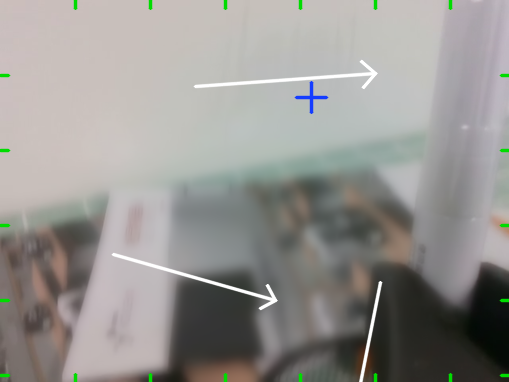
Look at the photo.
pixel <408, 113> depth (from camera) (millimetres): 644
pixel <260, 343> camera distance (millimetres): 328
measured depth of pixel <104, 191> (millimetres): 517
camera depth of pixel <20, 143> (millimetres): 457
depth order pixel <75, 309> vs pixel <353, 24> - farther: pixel <353, 24>
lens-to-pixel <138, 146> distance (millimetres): 509
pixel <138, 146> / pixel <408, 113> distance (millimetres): 356
